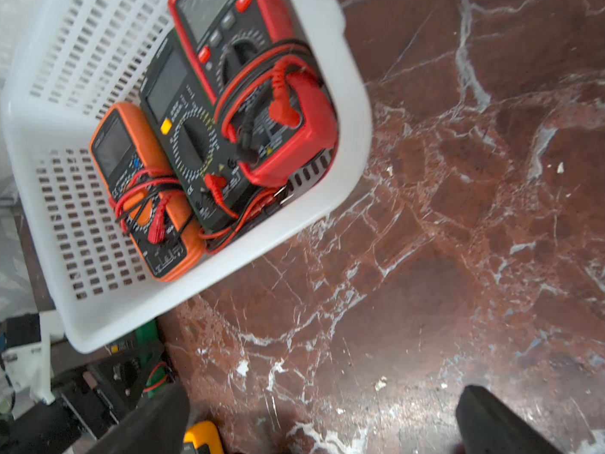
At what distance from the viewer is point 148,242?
1.023 ft

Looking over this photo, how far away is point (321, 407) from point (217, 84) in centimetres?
27.8

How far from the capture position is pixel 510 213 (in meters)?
0.180

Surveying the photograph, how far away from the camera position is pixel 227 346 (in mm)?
334

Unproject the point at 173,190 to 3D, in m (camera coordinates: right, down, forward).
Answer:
(-0.129, -0.034, 0.301)

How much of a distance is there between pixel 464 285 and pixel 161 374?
38.8cm

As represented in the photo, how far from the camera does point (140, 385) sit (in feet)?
1.167

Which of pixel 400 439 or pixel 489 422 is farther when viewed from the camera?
pixel 400 439

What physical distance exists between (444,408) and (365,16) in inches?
11.21

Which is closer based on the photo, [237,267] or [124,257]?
[237,267]

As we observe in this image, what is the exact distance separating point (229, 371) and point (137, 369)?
0.138 meters

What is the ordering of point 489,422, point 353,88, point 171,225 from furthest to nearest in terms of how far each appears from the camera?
1. point 171,225
2. point 353,88
3. point 489,422

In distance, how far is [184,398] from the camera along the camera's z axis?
9.5 cm

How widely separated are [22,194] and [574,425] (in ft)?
1.667

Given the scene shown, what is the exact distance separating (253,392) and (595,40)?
382mm

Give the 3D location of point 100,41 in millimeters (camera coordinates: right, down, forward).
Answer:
(-192, -165, 291)

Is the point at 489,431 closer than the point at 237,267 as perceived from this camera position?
Yes

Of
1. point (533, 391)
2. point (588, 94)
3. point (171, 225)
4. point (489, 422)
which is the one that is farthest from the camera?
point (171, 225)

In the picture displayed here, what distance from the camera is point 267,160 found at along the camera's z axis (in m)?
0.200

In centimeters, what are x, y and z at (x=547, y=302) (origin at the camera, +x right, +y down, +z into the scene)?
(15.6, 4.5, 17.3)

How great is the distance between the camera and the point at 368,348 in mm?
242

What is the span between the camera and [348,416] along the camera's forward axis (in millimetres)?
258

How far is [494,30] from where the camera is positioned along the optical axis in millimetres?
176
